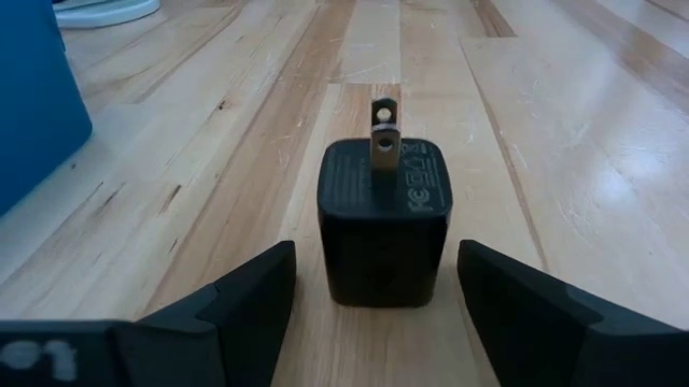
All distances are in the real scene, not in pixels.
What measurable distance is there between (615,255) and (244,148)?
0.480ft

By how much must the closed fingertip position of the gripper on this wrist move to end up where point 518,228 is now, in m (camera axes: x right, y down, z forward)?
(0.049, -0.009, 0.009)

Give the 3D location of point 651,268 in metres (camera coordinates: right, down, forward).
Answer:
(0.091, 0.021, 0.103)

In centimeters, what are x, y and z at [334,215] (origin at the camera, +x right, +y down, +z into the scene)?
(-0.3, 0.4, 7.6)

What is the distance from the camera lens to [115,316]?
9.8 centimetres

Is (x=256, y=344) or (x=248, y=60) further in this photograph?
(x=248, y=60)

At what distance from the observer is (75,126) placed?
16.2 centimetres

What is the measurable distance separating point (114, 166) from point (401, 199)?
13.8 centimetres

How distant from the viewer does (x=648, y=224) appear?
0.382ft

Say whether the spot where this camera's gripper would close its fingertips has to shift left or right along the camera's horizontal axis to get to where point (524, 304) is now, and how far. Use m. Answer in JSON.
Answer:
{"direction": "right", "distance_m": 0.027}

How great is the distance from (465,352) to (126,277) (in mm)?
102

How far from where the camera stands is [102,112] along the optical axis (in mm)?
192

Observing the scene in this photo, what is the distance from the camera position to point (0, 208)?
130 millimetres

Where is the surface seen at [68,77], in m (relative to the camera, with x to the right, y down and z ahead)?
(-0.129, -0.056, 0.159)

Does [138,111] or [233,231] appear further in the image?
[138,111]

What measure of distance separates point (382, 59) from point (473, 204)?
138mm

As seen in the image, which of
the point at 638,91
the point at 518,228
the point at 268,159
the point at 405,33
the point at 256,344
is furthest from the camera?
the point at 405,33

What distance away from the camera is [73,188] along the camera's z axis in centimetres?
14.3

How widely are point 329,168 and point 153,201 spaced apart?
0.086 m

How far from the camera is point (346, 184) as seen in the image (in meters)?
0.083

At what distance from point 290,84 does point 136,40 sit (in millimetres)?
167

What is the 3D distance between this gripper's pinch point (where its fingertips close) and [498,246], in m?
0.040

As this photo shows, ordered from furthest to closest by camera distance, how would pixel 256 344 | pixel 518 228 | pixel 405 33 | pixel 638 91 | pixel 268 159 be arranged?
pixel 405 33 > pixel 638 91 > pixel 268 159 > pixel 518 228 > pixel 256 344

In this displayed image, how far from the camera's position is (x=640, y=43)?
232mm

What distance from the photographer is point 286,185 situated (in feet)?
0.457

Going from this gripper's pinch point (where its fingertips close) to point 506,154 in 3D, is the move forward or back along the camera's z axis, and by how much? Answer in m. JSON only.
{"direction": "forward", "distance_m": 0.040}

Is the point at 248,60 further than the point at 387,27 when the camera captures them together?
No
